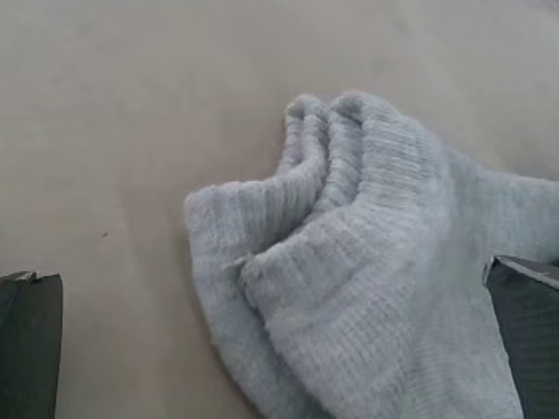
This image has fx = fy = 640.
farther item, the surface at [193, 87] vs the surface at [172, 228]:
the surface at [193, 87]
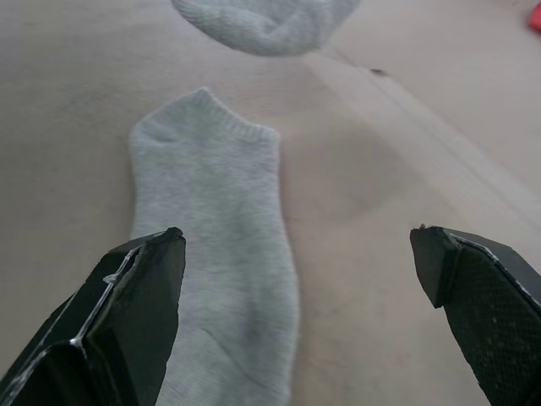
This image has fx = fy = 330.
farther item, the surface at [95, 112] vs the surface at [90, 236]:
the surface at [95, 112]
